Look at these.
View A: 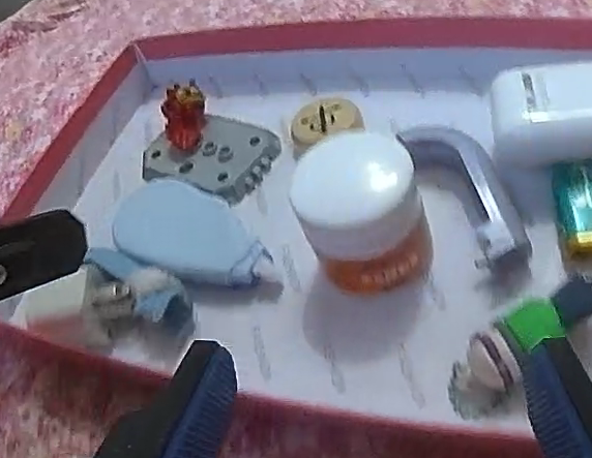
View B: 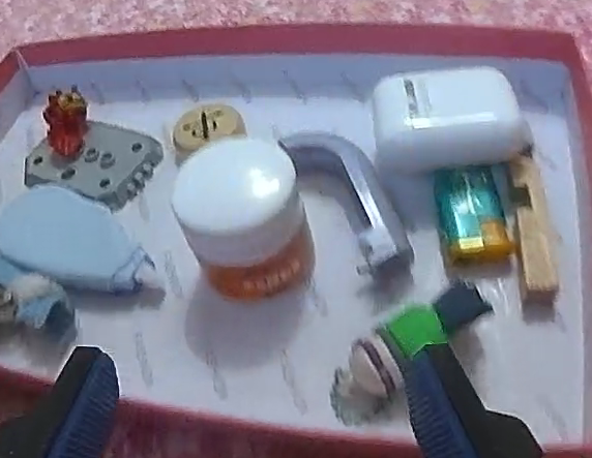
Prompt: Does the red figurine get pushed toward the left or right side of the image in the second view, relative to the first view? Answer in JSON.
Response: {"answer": "left"}

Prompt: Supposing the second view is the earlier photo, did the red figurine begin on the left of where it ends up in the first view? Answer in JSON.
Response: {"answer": "yes"}

